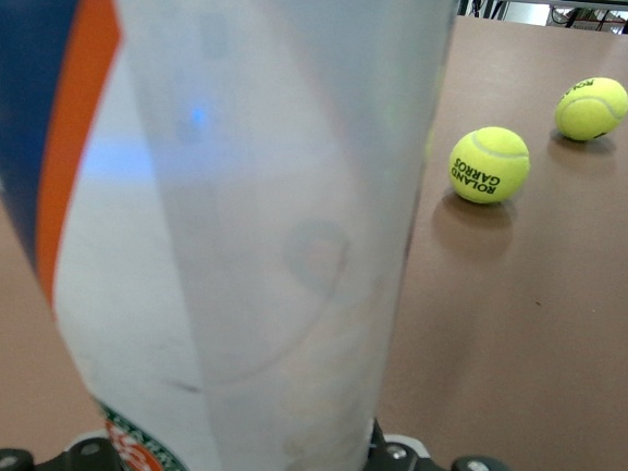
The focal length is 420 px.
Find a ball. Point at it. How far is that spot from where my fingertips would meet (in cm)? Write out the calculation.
Where the fingertips would meet: at (256, 425), depth ≈ 16.4 cm
Ball: at (592, 108), depth ≈ 46.3 cm
Forward = object depth − fingertip depth = 46.3 − 16.4 = 29.9 cm
Right of the fingertips ≈ 35.3 cm
Down from the fingertips ≈ -23.7 cm
Straight-line distance = √(forward² + right² + down²) = √(29.9² + 35.3² + (-23.7)²) = 52.0 cm
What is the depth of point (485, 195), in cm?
37.4
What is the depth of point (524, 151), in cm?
36.4
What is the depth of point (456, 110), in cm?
56.3
